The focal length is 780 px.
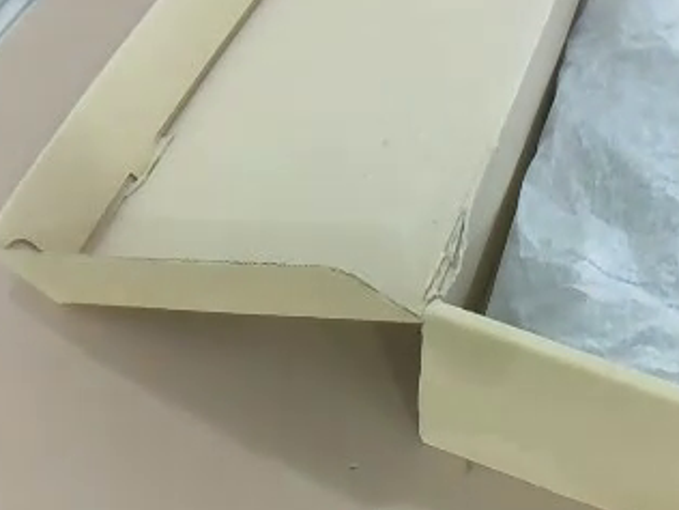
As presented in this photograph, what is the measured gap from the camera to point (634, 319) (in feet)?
0.745

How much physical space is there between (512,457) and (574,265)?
0.239 feet

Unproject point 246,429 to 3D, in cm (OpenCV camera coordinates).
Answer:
(-3.8, 7.0, 31.0)

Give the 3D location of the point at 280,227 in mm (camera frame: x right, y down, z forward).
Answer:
(-20, -10, 267)

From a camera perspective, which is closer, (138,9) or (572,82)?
(572,82)

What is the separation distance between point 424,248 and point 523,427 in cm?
7.1

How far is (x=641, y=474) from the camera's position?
23.2cm

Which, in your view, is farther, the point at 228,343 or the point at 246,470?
the point at 228,343

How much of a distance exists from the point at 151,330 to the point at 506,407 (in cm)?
17.1

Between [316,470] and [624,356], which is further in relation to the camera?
[316,470]

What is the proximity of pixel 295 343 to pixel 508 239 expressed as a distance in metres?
0.101

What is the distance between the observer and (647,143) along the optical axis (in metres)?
0.273

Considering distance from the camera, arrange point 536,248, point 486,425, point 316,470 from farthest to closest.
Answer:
point 316,470 → point 536,248 → point 486,425

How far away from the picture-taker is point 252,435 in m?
0.308

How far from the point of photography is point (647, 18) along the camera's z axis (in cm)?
30.3

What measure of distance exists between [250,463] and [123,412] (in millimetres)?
60

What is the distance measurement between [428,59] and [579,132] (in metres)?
0.067

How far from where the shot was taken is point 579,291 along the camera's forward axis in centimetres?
24.3

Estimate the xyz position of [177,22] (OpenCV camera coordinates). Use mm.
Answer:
(-86, -123, 396)

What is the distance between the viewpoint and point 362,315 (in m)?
0.211

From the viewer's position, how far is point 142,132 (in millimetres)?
382

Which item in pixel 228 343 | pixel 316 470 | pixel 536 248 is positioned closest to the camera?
pixel 536 248

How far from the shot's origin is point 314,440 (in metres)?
0.305
